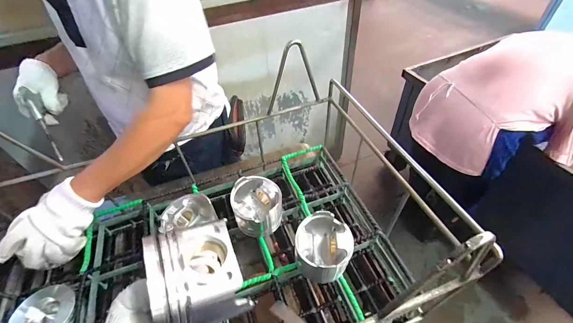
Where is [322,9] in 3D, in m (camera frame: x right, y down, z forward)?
(0.155, -0.649, 1.145)

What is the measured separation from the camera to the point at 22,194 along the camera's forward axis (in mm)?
764

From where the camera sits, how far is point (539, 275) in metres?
1.083

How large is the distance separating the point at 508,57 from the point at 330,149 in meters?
1.001

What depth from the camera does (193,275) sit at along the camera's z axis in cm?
27.1

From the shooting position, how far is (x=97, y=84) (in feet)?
1.918

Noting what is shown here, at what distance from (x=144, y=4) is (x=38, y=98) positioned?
0.347m

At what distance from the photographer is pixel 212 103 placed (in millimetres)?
695

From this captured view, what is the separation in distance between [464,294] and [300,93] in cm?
119.1

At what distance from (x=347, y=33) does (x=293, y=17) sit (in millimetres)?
260

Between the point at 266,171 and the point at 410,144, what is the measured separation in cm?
83.7

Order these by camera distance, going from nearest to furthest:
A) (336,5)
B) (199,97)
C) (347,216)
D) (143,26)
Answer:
(143,26) → (199,97) → (347,216) → (336,5)

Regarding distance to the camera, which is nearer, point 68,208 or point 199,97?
point 68,208

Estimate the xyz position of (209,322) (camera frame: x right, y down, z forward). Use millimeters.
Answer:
(-82, 170, 284)

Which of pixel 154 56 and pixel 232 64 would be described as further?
pixel 232 64

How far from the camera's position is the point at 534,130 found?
2.446 feet

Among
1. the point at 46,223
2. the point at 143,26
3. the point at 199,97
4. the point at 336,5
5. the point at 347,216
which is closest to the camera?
the point at 143,26

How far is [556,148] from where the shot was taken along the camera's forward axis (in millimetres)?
847

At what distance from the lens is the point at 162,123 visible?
1.668ft

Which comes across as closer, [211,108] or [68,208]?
[68,208]

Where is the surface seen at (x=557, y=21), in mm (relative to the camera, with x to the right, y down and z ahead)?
(1773, -912, 1748)

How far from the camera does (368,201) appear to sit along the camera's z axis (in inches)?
61.61

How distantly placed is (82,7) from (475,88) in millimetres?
964
